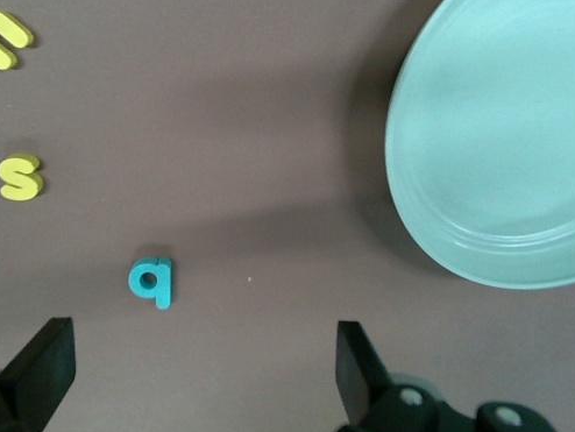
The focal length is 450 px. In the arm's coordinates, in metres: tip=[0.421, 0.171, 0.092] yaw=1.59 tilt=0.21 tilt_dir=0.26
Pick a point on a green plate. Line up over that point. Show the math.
Green plate: pixel (505, 120)
Where the gripper would land: (209, 215)
Gap right in the image: about 0.166 m
Gap up in the image: about 0.053 m
Image right, in the arm's axes = (cos(yaw), sin(yaw)) = (cos(1.59), sin(1.59)) = (-0.019, 1.000)
Image up, in the arm's axes = (-sin(yaw), cos(yaw)) = (-1.000, -0.019)
Move = gap right * image right + gap up * image up = 0.166 * (-0.019, 1.000) + 0.053 * (-1.000, -0.019) = (-0.056, 0.165) m
New position = tip + move = (0.421, 0.171) + (-0.056, 0.165) = (0.365, 0.336) m
Distance to move = sqrt((-0.056)^2 + 0.165^2) = 0.174 m
Already lined up (within 0.02 m)? 0.174 >= 0.02, so no
